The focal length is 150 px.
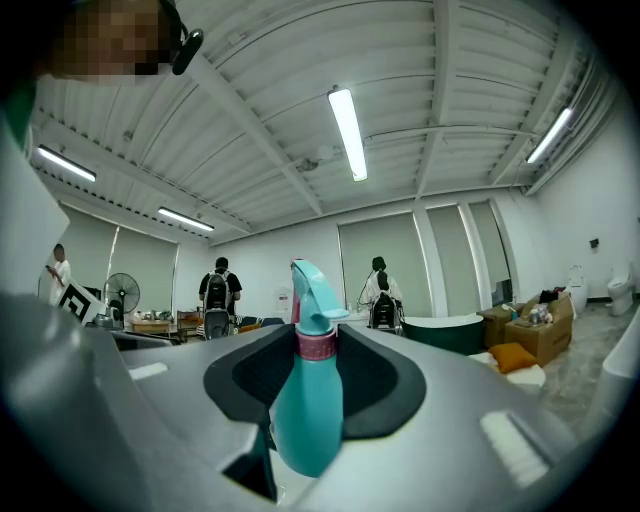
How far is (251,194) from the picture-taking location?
7.925 ft

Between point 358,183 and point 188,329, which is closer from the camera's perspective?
point 358,183

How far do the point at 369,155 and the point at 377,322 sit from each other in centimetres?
212.3

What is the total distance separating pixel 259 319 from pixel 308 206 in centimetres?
263.0

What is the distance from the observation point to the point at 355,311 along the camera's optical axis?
8.088ft

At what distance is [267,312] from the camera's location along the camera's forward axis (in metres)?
3.088

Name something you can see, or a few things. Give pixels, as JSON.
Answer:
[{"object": "bottle", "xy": [305, 401]}]

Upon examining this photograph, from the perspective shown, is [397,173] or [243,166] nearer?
[243,166]

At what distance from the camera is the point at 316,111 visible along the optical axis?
3.978ft

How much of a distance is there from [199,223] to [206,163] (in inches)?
54.51

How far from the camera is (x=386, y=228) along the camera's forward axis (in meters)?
2.710

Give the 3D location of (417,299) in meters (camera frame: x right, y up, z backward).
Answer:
(1.680, -0.817, -2.220)

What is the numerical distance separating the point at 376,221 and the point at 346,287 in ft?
4.579

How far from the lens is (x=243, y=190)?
229.0 cm

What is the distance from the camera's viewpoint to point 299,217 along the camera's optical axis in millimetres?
3112

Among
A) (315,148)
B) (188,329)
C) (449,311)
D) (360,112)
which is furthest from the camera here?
(188,329)

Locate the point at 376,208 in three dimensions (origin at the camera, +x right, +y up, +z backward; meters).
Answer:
(1.159, 0.837, -2.816)

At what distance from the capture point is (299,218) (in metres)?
3.110
